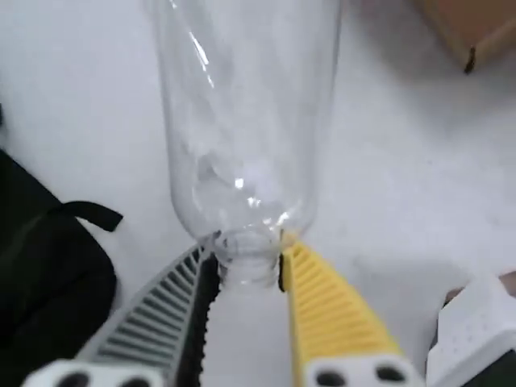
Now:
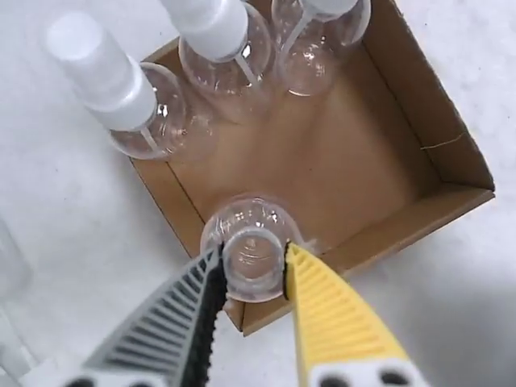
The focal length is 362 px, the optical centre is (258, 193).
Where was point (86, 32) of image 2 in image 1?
out of view
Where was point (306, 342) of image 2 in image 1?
on the gripper
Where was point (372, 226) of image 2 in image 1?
out of view
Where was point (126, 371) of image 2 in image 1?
on the gripper
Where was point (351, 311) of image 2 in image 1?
on the gripper
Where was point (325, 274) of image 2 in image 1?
on the gripper
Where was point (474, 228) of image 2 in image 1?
out of view
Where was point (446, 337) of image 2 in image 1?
out of view
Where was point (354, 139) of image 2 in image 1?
out of view
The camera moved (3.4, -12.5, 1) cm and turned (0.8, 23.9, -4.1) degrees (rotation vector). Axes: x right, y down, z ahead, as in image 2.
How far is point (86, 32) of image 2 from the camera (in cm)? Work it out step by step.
In image 1: out of view, so can't triangulate
Depth ≈ 10.1 cm
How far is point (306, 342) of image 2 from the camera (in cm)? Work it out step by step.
In image 1: it moves with the camera, so can't triangulate
Depth ≈ 8.7 cm
